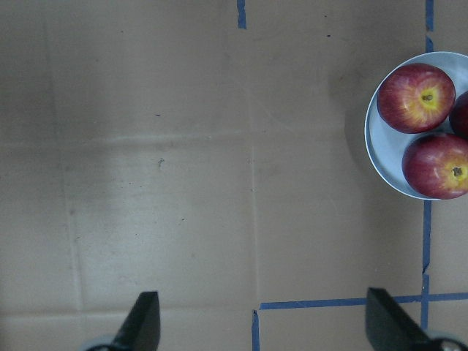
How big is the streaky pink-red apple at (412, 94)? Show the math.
Actual span ≈ 7.7 cm
Endpoints: (391, 73), (441, 123)
Span in the image = √((441 - 391)² + (123 - 73)²) = 71 px
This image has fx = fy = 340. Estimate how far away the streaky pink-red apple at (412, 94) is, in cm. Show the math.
Depth = focal length · actual span / span in the image = 340 · 7.7 / 71 = 36.9 cm
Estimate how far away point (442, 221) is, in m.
0.455
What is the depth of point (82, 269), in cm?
46.6
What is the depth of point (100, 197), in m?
0.452
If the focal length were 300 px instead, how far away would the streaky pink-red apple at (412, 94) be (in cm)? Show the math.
Depth = focal length · actual span / span in the image = 300 · 7.7 / 71 = 32.5 cm
